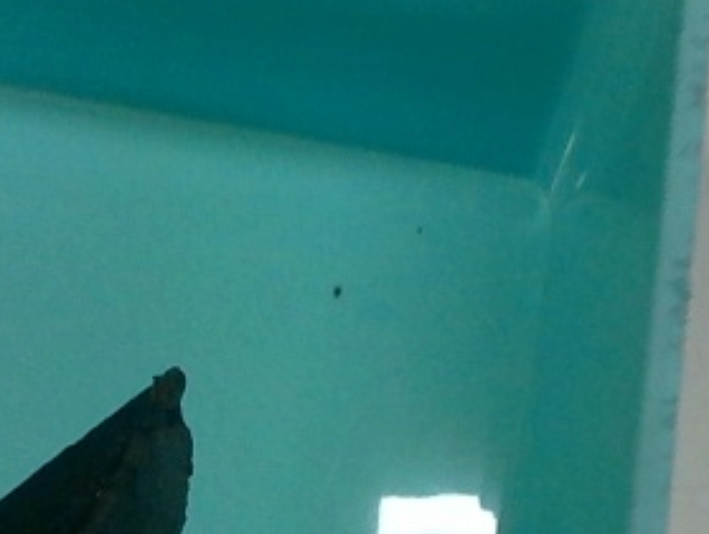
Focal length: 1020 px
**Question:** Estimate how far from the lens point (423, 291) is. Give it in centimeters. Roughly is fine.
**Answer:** It's roughly 21 cm from the lens.

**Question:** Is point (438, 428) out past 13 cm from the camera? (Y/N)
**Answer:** Y

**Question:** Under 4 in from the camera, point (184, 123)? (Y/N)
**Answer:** N

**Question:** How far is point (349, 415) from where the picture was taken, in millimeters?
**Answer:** 200 mm.

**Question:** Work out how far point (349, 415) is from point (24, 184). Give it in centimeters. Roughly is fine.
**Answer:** ~8 cm

